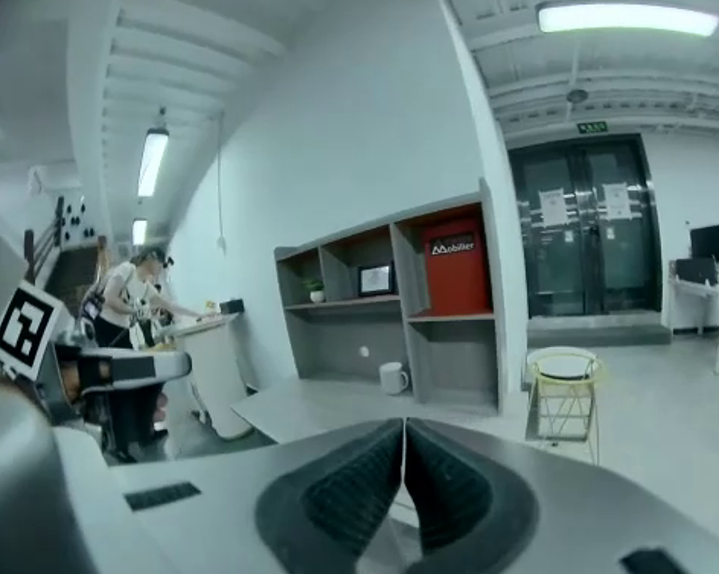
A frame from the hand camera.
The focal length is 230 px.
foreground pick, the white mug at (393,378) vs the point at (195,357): the white mug at (393,378)
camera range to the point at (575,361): 92.1 cm
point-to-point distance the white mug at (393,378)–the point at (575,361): 112.7 cm
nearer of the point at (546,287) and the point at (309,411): the point at (309,411)
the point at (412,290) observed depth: 68.2 cm
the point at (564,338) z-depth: 212.9 cm
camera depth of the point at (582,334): 199.7 cm
